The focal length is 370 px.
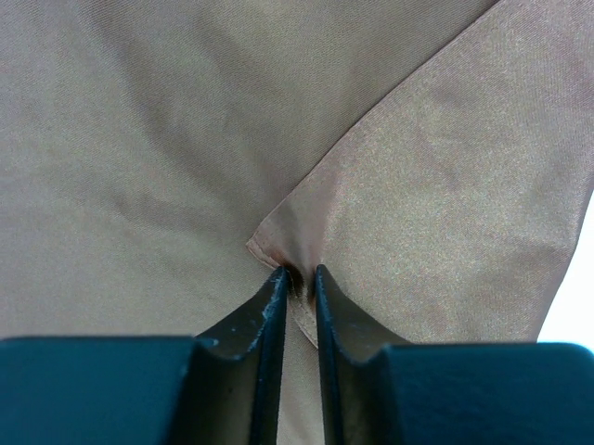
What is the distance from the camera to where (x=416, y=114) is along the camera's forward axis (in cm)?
13.8

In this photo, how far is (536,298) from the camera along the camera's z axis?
15.6 centimetres

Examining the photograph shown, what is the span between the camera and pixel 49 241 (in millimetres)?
149

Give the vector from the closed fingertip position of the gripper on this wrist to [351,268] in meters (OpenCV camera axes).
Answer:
(0.022, 0.000, 0.003)

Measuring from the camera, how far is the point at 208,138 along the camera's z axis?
0.14 meters

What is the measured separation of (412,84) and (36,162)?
0.485ft

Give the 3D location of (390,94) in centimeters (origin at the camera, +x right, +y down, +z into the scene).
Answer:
(3.3, -4.8, 13.5)

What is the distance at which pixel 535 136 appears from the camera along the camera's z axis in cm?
14.0

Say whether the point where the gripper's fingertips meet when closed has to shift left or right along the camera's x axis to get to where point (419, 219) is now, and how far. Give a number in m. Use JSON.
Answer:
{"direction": "right", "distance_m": 0.049}

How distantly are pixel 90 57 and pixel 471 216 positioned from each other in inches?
6.23

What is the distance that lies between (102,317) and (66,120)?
0.08 m

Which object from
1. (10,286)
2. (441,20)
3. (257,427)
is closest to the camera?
(257,427)

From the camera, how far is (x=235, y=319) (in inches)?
3.56

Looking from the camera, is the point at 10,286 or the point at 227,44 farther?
the point at 10,286

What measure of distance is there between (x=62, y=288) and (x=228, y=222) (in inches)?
3.07

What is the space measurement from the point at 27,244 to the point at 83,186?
0.118ft

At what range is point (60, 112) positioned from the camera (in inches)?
5.39

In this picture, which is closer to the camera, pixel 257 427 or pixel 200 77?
pixel 257 427

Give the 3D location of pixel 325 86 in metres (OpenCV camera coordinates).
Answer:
(0.009, -0.051, 0.135)

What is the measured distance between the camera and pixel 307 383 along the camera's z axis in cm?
16.5

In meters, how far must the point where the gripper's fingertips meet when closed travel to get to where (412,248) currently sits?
0.05

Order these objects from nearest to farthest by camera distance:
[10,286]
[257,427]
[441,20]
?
[257,427]
[441,20]
[10,286]

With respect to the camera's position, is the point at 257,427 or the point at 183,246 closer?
the point at 257,427

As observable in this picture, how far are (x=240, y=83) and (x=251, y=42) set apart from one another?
0.01 meters

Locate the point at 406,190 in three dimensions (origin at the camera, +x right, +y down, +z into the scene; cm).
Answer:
(4.1, -1.3, 14.5)

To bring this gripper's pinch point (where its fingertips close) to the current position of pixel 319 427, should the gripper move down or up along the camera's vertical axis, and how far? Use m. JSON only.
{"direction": "down", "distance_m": 0.078}

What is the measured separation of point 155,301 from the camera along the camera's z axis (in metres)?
0.15
